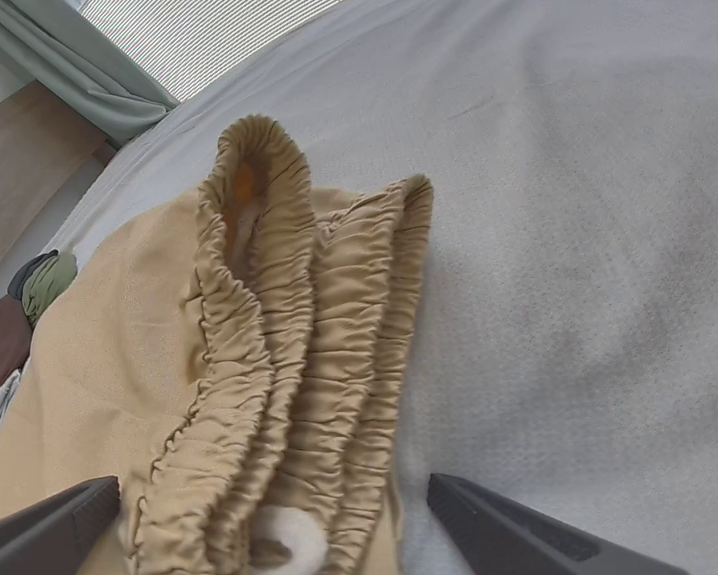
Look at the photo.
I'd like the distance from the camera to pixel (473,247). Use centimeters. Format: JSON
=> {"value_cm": 10.7}
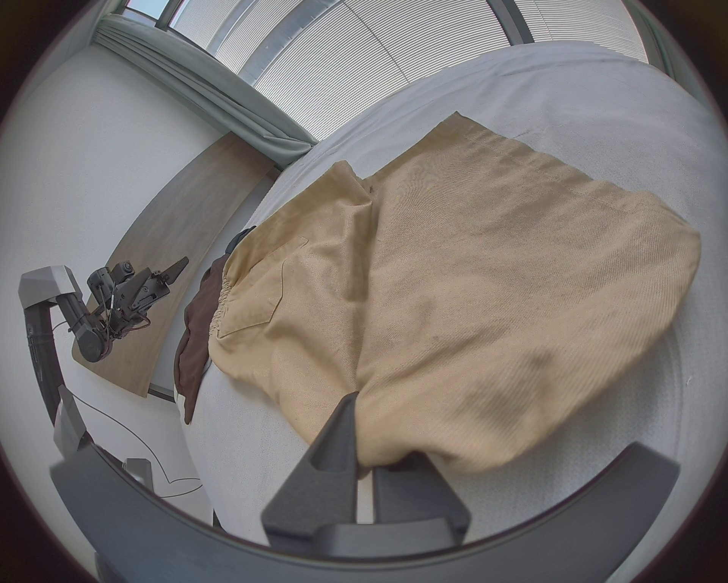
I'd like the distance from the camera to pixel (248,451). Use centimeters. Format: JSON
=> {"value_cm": 14.4}
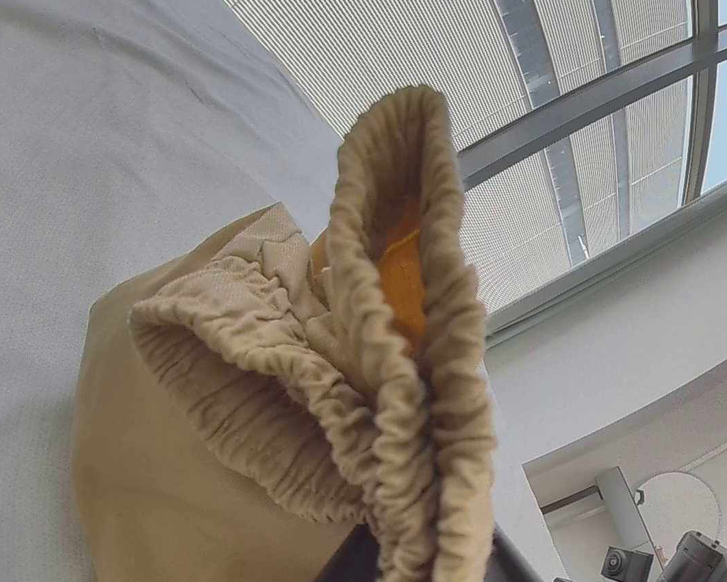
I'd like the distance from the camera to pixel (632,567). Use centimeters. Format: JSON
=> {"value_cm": 17.9}
